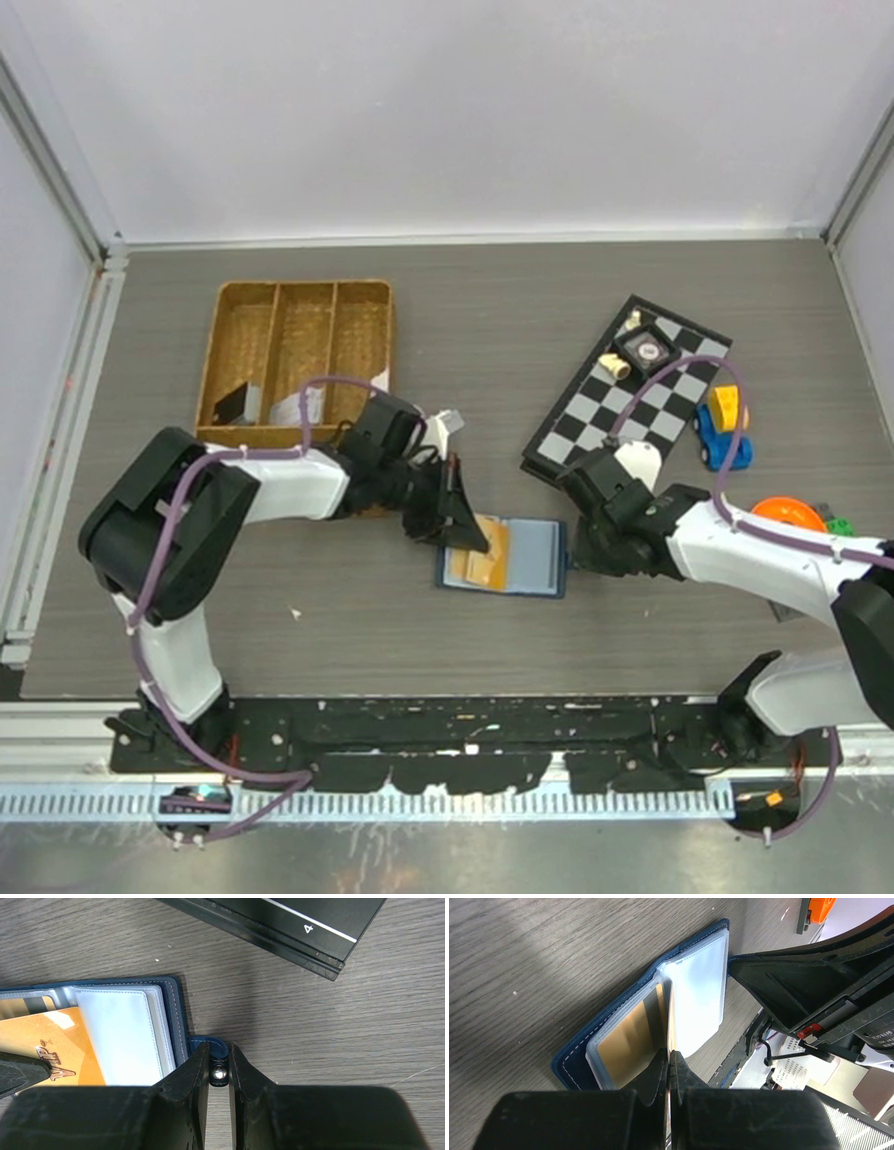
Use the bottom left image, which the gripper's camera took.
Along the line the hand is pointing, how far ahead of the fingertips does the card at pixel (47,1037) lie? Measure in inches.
0.3 in

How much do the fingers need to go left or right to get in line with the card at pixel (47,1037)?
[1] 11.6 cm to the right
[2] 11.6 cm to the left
[2] 11.6 cm to the left

